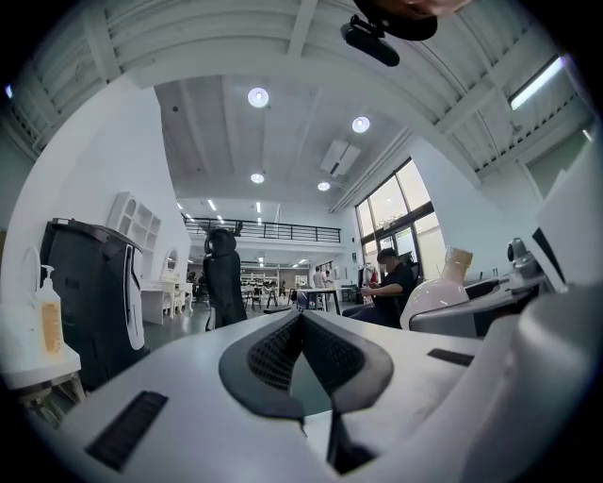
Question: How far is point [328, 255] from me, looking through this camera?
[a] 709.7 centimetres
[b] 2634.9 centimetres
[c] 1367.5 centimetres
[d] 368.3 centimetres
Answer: [a]

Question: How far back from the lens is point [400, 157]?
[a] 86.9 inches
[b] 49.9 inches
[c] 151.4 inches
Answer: [c]

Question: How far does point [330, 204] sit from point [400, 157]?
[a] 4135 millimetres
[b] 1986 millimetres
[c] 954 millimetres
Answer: [a]

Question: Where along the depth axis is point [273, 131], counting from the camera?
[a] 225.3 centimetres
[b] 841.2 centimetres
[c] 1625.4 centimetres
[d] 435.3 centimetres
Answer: [d]

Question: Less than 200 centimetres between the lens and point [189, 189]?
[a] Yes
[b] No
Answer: [b]

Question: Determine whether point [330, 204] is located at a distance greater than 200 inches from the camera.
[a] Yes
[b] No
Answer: [a]

